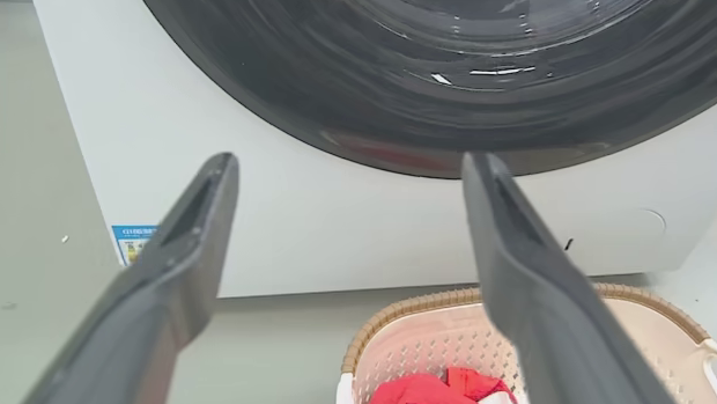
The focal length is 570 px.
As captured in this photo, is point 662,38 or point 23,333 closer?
point 662,38

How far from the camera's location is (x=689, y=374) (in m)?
0.457

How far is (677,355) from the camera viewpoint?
0.465 meters

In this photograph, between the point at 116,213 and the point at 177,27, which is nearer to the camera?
the point at 177,27

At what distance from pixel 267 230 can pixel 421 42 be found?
22.8cm

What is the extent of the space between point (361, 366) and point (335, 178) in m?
0.150

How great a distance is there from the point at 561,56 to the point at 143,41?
293 millimetres

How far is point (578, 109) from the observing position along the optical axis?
0.412 metres

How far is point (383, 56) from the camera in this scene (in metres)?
0.385

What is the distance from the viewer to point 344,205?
50.4 centimetres

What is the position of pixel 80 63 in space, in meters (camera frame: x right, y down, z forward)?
(-0.193, -0.096, 0.379)

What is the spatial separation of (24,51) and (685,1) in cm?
96.0

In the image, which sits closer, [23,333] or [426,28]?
[426,28]

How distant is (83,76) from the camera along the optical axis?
0.388 metres

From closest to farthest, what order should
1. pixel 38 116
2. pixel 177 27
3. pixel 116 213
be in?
pixel 177 27 → pixel 116 213 → pixel 38 116

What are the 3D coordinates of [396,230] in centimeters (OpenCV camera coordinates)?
(3.6, 2.7, 53.7)

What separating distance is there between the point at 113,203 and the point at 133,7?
0.619ft

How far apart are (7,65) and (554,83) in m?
0.868

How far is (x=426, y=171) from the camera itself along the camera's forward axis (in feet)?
1.409

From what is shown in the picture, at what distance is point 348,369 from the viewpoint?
0.415 meters

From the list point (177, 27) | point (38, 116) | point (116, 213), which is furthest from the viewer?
point (38, 116)

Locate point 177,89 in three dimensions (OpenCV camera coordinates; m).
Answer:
(-0.129, -0.081, 0.398)

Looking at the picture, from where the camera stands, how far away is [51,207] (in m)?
0.683
